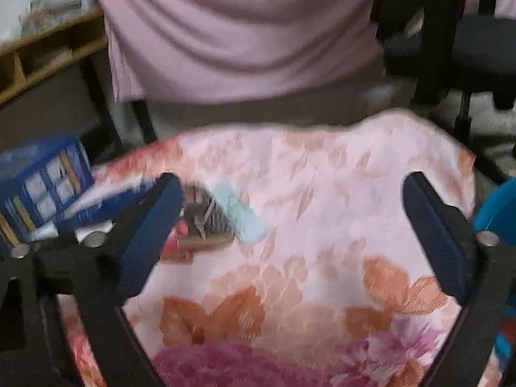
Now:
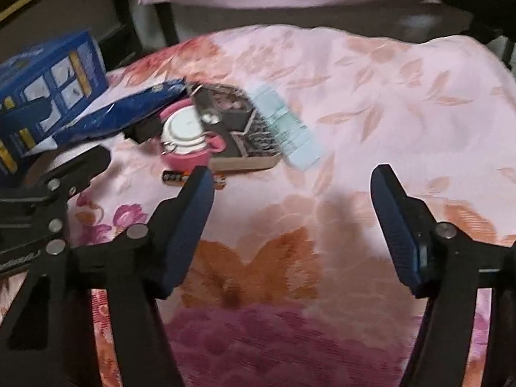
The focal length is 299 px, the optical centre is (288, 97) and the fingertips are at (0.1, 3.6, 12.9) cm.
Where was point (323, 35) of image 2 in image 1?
[266, 135]
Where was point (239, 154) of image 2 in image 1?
[200, 236]
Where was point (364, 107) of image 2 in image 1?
[299, 190]
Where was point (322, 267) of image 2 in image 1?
[265, 313]
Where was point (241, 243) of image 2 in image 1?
[206, 300]
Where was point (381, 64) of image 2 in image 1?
[313, 153]
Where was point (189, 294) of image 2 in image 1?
[168, 336]
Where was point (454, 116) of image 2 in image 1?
[373, 188]
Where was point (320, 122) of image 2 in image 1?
[265, 205]
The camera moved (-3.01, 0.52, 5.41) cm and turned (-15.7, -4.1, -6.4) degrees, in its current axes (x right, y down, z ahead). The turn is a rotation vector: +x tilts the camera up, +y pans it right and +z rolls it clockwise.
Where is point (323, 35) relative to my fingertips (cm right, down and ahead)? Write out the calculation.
In image 1: (266, 135)
Lens distortion: small
With the camera's turn undone = (266, 135) rotated by (15.7, 4.1, 6.4) degrees = (288, 51)
Disparity in x = 288 − 323 = -35 px
Pixels from centre = 288 − 288 = 0 px
Depth = (focal length × move right − pixels from centre × move ahead) / disparity = (299 × (-3.01) − 0 × 5.41) / (-35) = (-899.99 − 0) / (-35) = -899.99 / (-35) = 25.7 cm
Right of the camera ≈ 3.1 cm
Down from the camera ≈ -5.5 cm
From the fingertips = (right, down, depth) − fingertips = (3.1, -5.5, 25.7) − (0.1, 3.6, 12.9) = (3.0, -9.1, 12.8) cm
Would the fingertips close on that exact spot? no
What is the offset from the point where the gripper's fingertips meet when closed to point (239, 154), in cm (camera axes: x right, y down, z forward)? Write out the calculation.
In image 1: (200, 236)
Lens distortion: too large to triangulate
Depth ≈ 17.1 cm
Right of the camera = (x − centre x) × depth / focal length = (239 − 288) × 17.1 / 299 = -2.8 cm
Down from the camera = (y − centre y) × depth / focal length = (154 − 97) × 17.1 / 299 = 3.3 cm
From the fingertips = (right, down, depth) − fingertips = (-2.8, 3.3, 17.1) − (0.1, 3.6, 12.9) = (-2.9, -0.3, 4.2) cm
Would the fingertips close on that exact spot? no
